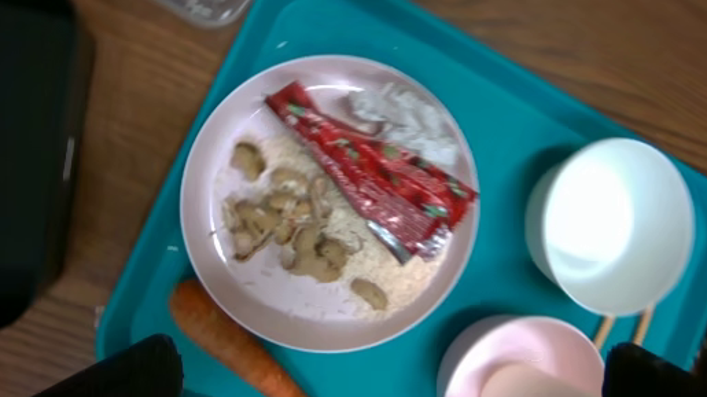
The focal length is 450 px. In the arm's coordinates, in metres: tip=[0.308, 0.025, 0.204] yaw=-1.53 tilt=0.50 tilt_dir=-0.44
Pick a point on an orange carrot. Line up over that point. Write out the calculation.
Orange carrot: pixel (207, 326)
Going straight down, the gripper lands at: (319, 252)
Gap right in the picture ≈ -0.064 m
Gap up in the picture ≈ -0.040 m
Picture right, in the arm's axes = (cos(yaw), sin(yaw)) = (cos(-1.53), sin(-1.53)) = (0.041, -0.999)
Picture up, in the arm's axes = (-sin(yaw), cos(yaw)) = (0.999, 0.041)
Move = gap right · picture right + gap up · picture up = -0.064 · (0.041, -0.999) + (-0.040) · (0.999, 0.041) = (-0.043, 0.062) m
New position = tip + move = (0.308, 0.025) + (-0.043, 0.062) = (0.265, 0.087) m
Length of the move = √((-0.043)² + 0.062²) = 0.075 m
Lined up before the move (within 0.02 m)? 0.075 ≥ 0.02, so no
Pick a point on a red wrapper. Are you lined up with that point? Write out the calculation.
Red wrapper: pixel (412, 201)
Going straight down, the gripper lands at: (319, 252)
Gap right in the picture ≈ 0.051 m
Gap up in the picture ≈ 0.032 m
Picture right, in the arm's axes = (cos(yaw), sin(yaw)) = (cos(-1.53), sin(-1.53)) = (0.041, -0.999)
Picture up, in the arm's axes = (-sin(yaw), cos(yaw)) = (0.999, 0.041)
Move = gap right · picture right + gap up · picture up = 0.051 · (0.041, -0.999) + 0.032 · (0.999, 0.041) = (0.034, -0.050) m
New position = tip + move = (0.308, 0.025) + (0.034, -0.050) = (0.342, -0.025) m
Length of the move = √(0.034² + (-0.050)²) = 0.060 m
Lined up (within 0.02 m)? 0.060 ≥ 0.02, so no
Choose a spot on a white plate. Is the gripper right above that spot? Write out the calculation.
White plate: pixel (299, 312)
Going straight down, the gripper lands at: (319, 252)
Gap right in the picture ≈ -0.011 m
Gap up in the picture ≈ -0.042 m
Picture right, in the arm's axes = (cos(yaw), sin(yaw)) = (cos(-1.53), sin(-1.53)) = (0.041, -0.999)
Picture up, in the arm's axes = (-sin(yaw), cos(yaw)) = (0.999, 0.041)
Move = gap right · picture right + gap up · picture up = -0.011 · (0.041, -0.999) + (-0.042) · (0.999, 0.041) = (-0.042, 0.009) m
New position = tip + move = (0.308, 0.025) + (-0.042, 0.009) = (0.266, 0.034) m
Length of the move = √((-0.042)² + 0.009²) = 0.043 m
Lined up (within 0.02 m)? 0.043 ≥ 0.02, so no
